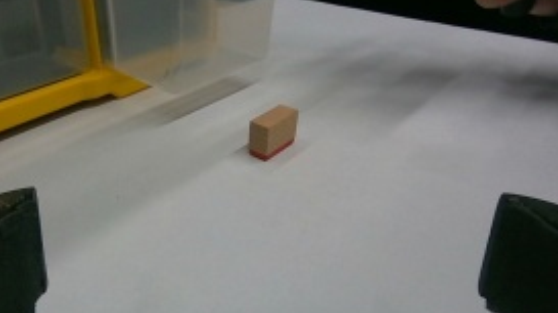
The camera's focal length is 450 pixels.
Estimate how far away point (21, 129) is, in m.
0.32
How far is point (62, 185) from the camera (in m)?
0.27
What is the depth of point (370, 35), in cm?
53.4
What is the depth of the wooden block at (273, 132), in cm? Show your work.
Actual span ≈ 2.9 cm
Edges: (273, 109), (273, 154)
Span in pixels = 154 − 109 = 45 px
Distance = focal length × actual span / span in pixels = 450 × 2.9 / 45 = 29.0 cm
